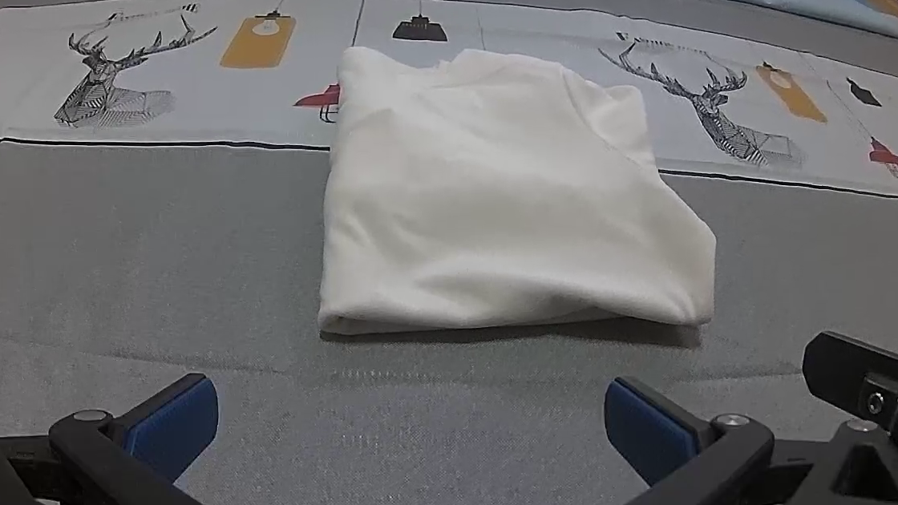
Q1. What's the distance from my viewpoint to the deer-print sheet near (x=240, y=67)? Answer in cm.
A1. 55.8 centimeters from the camera.

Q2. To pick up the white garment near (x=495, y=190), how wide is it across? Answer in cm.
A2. It measures about 23.0 centimeters.

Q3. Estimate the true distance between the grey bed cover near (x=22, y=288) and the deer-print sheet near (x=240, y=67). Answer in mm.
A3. Close to 311 millimeters.

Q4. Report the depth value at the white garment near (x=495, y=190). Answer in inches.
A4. The white garment near (x=495, y=190) sits about 14.7 inches away.

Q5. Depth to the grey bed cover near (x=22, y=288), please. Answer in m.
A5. Roughly 0.345 meters.

